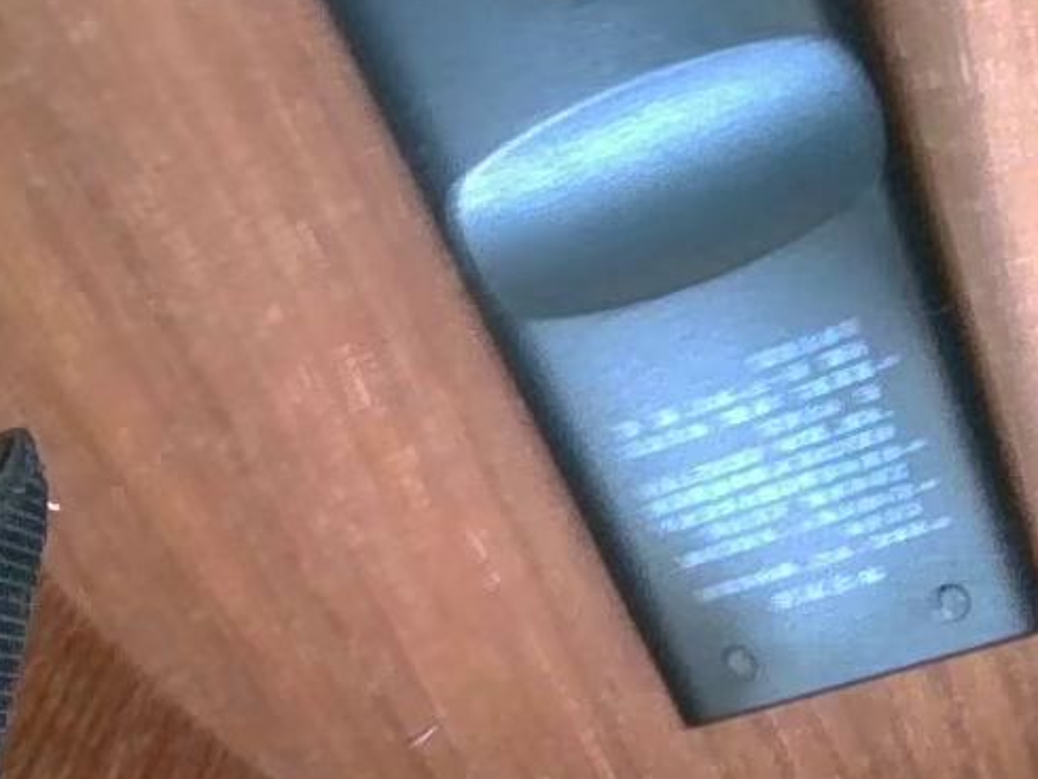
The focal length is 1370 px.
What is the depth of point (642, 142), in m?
0.14
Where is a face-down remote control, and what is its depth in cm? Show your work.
Position in the image: (708, 278)
Endpoints: (462, 270), (870, 68)
Apparent size = √((870 − 462)² + (270 − 68)²) = 455 px
Physical size ≈ 4.7 cm
Depth = focal length × physical size / apparent size = 1370 × 4.7 / 455 = 14.2 cm
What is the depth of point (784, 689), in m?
0.18
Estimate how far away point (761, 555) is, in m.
0.17
